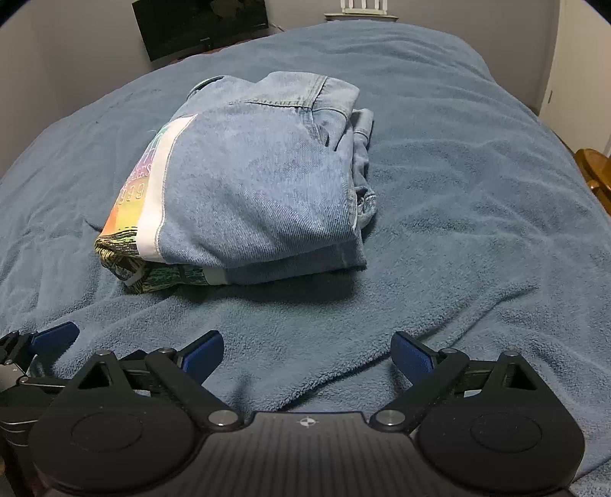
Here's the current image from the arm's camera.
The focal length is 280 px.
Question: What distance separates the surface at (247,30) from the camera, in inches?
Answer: 47.7 in

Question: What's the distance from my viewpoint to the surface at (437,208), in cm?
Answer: 24.6 cm

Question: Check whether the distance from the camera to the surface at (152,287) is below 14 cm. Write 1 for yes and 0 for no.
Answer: 0

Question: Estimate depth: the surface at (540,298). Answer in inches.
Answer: 6.9 in

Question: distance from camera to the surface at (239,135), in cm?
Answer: 20.4 cm

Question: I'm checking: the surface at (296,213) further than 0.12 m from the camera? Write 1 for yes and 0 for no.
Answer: 1

